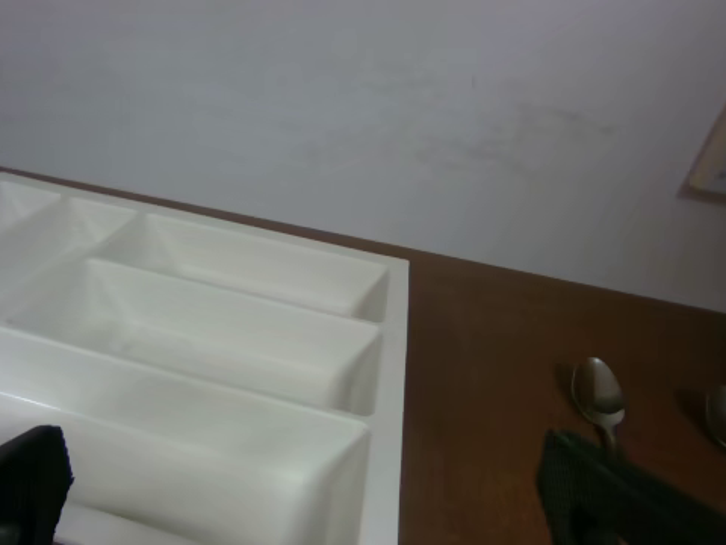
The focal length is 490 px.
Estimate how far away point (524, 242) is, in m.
0.59
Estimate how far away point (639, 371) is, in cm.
45.0
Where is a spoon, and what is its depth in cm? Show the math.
Location: (596, 392)
Edge pixels: (587, 417), (622, 395)
Apparent span = sqrt((622 - 587)^2 + (417 - 395)^2) = 41 px
Physical span: about 3.4 cm
Distance from the camera = focal length * physical span / apparent span = 490 * 3.4 / 41 = 40.6 cm
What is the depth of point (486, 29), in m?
0.49
